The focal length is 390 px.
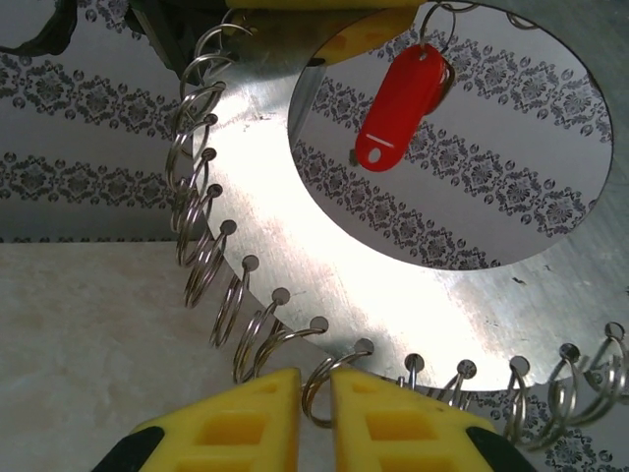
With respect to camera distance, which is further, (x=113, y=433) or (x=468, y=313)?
(x=113, y=433)

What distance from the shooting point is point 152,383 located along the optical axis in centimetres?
41.9

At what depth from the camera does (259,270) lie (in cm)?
10.7

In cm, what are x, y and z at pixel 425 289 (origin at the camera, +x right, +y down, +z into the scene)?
(3.0, 1.3, 10.3)

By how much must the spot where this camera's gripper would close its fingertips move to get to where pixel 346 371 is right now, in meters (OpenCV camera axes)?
(0.006, -0.006, -0.008)

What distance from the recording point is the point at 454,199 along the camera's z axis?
24.28 inches

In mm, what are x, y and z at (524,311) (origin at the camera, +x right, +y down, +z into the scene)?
(55, 19, 101)

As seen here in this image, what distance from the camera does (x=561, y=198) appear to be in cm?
52.4

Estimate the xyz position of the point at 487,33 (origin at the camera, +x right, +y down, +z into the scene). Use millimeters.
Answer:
(264, -315, 584)

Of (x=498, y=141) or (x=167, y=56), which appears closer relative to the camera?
(x=167, y=56)

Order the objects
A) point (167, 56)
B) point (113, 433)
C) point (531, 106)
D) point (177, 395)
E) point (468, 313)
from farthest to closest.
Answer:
point (531, 106) > point (177, 395) > point (113, 433) > point (167, 56) > point (468, 313)

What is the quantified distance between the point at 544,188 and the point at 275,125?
21.30 inches

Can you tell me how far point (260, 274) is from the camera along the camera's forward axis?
107 millimetres

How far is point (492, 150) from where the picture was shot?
58.1 cm

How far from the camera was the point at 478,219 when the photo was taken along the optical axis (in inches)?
23.37

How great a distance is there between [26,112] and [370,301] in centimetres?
59.8

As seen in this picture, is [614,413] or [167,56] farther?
[614,413]

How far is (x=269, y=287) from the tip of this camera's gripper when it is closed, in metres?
0.03

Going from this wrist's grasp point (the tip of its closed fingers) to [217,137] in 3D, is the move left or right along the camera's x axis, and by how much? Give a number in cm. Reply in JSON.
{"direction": "left", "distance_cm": 2.8}

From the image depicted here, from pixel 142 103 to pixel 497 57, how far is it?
1.804ft

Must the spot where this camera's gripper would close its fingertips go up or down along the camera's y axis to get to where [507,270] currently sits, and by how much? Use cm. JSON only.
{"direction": "up", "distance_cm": 2.7}

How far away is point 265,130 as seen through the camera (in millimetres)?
112

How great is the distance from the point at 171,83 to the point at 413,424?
66.4cm

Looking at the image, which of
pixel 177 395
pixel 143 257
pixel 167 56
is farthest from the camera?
pixel 143 257

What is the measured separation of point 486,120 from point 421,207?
0.545 feet

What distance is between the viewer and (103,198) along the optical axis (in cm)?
64.1

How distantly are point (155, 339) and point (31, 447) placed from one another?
173 millimetres
